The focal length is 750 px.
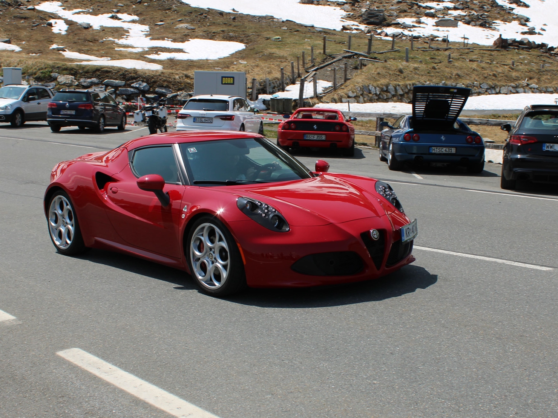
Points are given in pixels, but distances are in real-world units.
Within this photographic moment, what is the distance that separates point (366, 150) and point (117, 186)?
1570 cm

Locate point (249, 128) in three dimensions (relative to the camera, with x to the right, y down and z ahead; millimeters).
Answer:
(-865, -2381, 22365)

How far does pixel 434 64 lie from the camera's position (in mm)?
47153

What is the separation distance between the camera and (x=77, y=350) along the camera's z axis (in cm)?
468

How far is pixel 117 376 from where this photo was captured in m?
4.25

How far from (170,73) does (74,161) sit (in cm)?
3892

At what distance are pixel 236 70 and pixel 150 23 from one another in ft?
73.9

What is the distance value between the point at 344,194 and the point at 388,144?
11796 millimetres

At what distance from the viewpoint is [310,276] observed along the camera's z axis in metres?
5.65

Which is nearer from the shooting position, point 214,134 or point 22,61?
point 214,134

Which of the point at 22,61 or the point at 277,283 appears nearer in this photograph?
the point at 277,283

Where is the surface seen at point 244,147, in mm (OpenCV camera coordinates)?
(-310, -556, 6785)

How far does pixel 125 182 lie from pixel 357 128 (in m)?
20.5

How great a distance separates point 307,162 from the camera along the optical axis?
17.9 m

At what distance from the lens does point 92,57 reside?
5129cm

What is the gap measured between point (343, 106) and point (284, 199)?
30292 millimetres

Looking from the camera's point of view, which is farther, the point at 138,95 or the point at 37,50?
the point at 37,50

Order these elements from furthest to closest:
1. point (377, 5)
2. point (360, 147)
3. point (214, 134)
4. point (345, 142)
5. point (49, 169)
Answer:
1. point (377, 5)
2. point (360, 147)
3. point (345, 142)
4. point (49, 169)
5. point (214, 134)

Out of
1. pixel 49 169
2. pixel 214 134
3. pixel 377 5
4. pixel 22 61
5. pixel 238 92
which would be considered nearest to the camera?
pixel 214 134

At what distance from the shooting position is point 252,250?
5.59m

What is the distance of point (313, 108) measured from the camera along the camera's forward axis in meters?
20.2

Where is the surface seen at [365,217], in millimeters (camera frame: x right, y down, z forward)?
(678, 66, 5902)

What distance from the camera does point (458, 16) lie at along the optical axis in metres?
73.7
